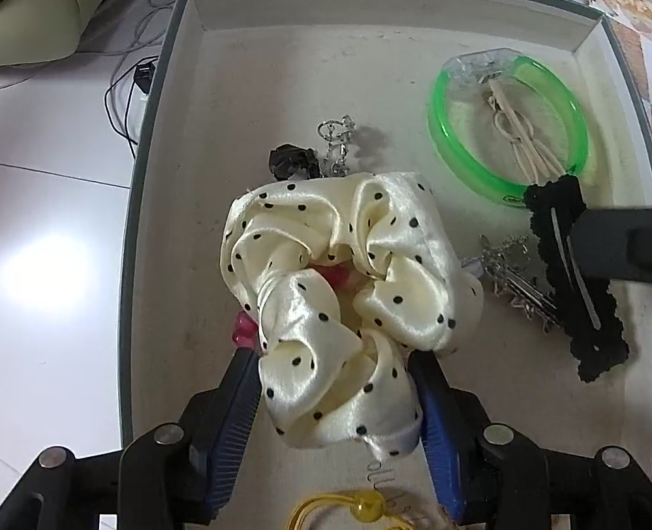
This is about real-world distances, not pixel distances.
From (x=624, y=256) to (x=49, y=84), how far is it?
1.23 metres

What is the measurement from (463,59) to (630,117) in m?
0.09

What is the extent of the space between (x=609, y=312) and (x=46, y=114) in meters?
1.17

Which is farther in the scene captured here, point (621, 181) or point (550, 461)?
point (621, 181)

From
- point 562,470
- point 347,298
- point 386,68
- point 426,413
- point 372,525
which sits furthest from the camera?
point 386,68

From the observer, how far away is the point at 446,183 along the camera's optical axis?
15.9cm

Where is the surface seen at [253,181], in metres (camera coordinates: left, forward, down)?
(0.030, 0.161, -0.034)

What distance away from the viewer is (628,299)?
14.8 cm

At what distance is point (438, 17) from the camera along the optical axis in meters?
0.17

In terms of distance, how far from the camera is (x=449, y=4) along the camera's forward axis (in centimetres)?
15.9

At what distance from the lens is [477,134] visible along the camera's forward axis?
6.39 inches

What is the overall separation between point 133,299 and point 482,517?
4.72 inches

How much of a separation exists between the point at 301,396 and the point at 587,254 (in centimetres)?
8.4

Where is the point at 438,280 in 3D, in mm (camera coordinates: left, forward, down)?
(-29, 101, 4)

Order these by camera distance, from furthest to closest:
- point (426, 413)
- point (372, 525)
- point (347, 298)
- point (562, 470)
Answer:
1. point (372, 525)
2. point (347, 298)
3. point (426, 413)
4. point (562, 470)

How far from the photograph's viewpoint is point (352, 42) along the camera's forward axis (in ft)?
0.57

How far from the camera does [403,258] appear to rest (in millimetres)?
107

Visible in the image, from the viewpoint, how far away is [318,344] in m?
0.09

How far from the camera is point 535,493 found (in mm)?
55

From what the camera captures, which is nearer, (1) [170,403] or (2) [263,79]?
(1) [170,403]

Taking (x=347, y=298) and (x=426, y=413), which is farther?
(x=347, y=298)

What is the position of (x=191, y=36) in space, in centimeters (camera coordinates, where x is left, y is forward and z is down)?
(6.4, 16.0, -10.7)

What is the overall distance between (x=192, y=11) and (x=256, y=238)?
4.80 inches
